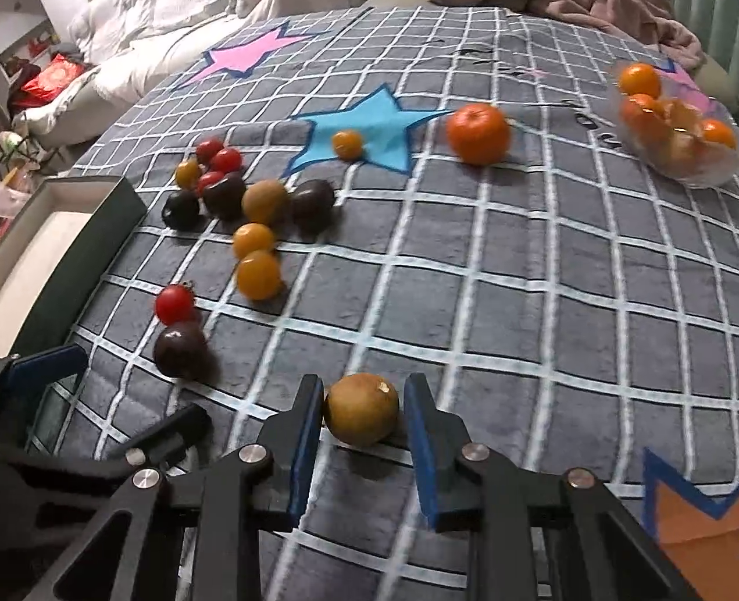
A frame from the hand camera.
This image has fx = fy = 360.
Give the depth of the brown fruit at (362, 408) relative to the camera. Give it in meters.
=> 0.108 meters
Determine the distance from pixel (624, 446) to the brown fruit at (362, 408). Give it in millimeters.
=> 108 millimeters
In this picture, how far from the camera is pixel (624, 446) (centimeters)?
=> 10.8 centimeters
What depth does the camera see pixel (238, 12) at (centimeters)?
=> 85.4 centimeters
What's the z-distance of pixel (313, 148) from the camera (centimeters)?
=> 23.0 centimeters
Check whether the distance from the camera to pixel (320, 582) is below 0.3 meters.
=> Yes
